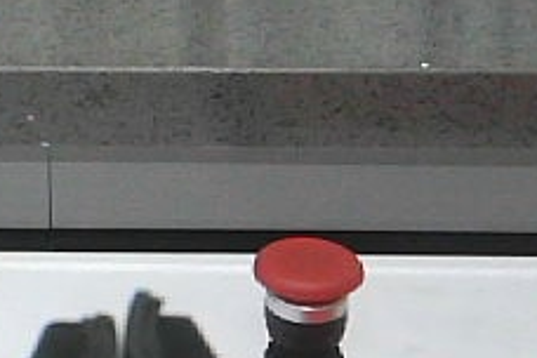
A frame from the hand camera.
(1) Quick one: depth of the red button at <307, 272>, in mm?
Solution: 398 mm
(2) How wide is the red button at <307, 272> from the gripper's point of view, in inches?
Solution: 1.4 in
